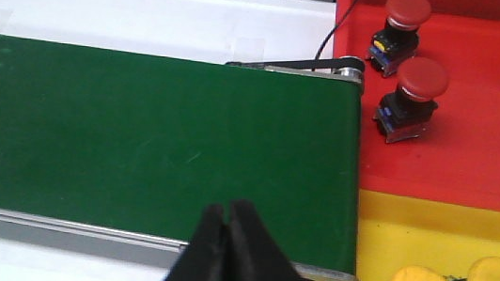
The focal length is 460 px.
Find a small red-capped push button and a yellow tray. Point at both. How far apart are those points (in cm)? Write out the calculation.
Small red-capped push button: at (409, 8), depth ≈ 39.8 cm
Yellow tray: at (443, 237), depth ≈ 36.2 cm
Difference in the image plane ≈ 18.6 cm
Depth difference = 39.8 - 36.2 = 3.6 cm
Distance = √(difference in the image plane² + depth difference²) = √(18.6² + 3.6²) = 18.9 cm
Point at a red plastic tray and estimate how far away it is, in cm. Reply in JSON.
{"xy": [469, 159], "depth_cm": 39.9}
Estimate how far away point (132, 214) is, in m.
0.31
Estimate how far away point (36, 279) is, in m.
0.35
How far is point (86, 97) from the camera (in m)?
0.36
